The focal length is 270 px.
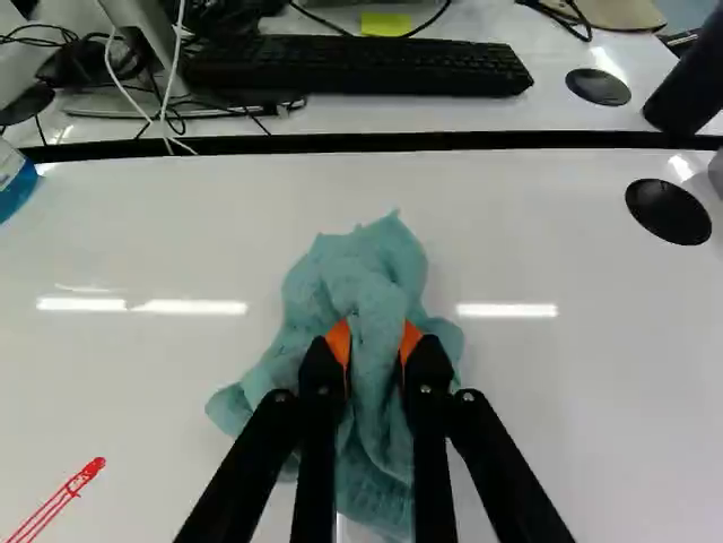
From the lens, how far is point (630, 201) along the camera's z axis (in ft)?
0.910

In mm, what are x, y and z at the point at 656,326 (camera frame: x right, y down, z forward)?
(235, 37, 217)

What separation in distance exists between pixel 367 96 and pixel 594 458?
1.423 ft

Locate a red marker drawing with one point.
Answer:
(63, 498)

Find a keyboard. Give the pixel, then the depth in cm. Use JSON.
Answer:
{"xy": [362, 67], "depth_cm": 33.3}

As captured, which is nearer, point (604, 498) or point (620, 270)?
point (604, 498)

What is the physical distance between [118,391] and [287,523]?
6.23 inches

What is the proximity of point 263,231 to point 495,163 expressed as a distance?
26.2 centimetres

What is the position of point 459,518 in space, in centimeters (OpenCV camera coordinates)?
(5.4, 14.6, 16.4)

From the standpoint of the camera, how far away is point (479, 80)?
13.26 inches

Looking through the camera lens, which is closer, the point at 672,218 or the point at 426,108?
the point at 672,218

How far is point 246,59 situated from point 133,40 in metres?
0.118

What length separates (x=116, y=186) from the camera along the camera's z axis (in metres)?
0.294

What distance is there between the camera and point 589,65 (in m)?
0.392

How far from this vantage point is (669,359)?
0.674 ft

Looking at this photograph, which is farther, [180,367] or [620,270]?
[620,270]

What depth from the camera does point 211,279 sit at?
24.0 cm

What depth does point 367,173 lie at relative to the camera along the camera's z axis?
11.72 inches

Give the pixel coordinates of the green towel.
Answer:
(384, 265)

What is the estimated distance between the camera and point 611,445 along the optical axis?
7.11 inches
